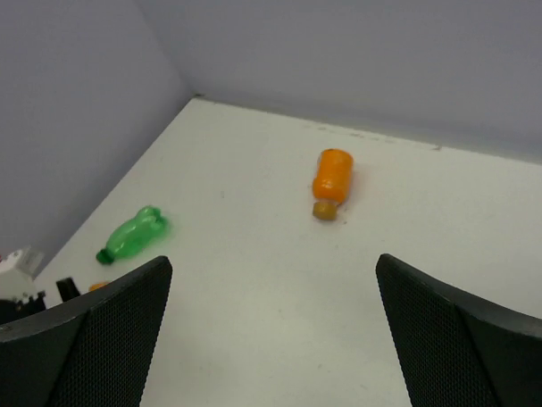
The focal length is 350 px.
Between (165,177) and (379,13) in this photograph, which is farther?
(165,177)

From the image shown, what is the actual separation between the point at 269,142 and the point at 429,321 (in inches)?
27.54

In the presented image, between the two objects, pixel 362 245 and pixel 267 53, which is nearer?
pixel 362 245

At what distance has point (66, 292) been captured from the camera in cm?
46.6

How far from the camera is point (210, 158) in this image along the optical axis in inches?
31.76

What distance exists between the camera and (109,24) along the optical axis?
79.2 cm

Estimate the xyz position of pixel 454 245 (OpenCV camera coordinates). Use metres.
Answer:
(0.274, 0.062, 0.516)

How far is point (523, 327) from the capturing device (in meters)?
0.067

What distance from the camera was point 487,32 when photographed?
467 mm

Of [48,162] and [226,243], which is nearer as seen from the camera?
[226,243]

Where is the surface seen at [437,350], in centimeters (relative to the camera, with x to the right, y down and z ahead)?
(4.5, 4.0, 9.2)

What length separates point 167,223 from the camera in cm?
70.4

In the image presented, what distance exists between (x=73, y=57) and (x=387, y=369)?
83.7cm

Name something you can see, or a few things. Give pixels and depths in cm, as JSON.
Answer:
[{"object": "green bottle", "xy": [132, 233], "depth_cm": 68.4}]

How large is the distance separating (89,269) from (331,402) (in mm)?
549

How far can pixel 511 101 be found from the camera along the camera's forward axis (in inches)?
20.63

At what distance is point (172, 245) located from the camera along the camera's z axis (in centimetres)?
69.3
